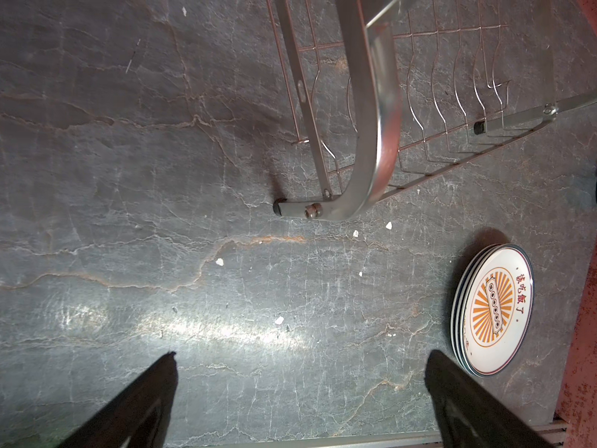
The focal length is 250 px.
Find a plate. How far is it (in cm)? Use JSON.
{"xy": [497, 302], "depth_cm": 37.6}
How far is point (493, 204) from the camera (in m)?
0.383
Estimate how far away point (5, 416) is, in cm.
16.4
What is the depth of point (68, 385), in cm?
17.7
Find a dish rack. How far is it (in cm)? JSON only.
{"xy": [420, 131], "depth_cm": 30.4}
